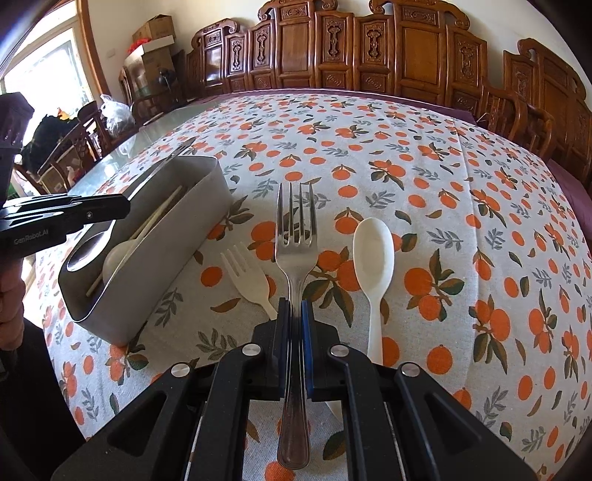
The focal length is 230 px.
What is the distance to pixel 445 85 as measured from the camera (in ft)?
2.276

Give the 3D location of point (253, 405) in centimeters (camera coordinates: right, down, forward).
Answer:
(-2.6, 9.9, 11.8)

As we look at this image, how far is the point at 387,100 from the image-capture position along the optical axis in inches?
31.41

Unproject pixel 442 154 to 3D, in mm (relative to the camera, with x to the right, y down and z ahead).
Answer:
(225, -145, 272)

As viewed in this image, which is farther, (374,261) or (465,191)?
(465,191)

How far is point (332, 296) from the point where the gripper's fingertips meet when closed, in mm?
41

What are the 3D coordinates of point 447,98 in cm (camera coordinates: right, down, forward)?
(73.9, -72.9, 73.2)

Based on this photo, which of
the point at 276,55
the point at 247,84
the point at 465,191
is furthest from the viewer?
the point at 247,84

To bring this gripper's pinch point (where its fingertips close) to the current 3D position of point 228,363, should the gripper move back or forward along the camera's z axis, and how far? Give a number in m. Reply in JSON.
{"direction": "back", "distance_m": 0.060}

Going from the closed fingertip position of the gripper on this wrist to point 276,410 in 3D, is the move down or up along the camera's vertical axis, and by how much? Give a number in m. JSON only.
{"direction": "down", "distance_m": 0.063}

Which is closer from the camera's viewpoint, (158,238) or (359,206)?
(158,238)

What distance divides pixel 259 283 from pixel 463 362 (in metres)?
0.167

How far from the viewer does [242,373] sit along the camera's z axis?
66mm

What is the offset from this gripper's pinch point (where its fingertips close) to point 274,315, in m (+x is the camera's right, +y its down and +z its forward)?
(-0.016, 0.011, 0.029)

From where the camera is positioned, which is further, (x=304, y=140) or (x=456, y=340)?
(x=304, y=140)

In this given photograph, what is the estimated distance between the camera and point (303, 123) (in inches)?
14.85

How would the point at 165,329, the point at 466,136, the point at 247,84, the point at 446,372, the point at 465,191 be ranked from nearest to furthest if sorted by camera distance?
the point at 446,372 < the point at 165,329 < the point at 465,191 < the point at 466,136 < the point at 247,84

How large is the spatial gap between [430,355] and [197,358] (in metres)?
0.163

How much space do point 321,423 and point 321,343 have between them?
2.71 inches

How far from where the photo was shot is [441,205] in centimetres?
20.6

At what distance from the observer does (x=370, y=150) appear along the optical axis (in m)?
0.286

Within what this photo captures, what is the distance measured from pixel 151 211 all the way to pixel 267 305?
212 millimetres

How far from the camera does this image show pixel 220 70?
1.236 m

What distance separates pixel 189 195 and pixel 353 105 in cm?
44.6

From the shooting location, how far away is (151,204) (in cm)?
25.1

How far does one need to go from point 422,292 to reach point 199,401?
0.160 meters

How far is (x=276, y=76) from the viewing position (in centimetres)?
110.3
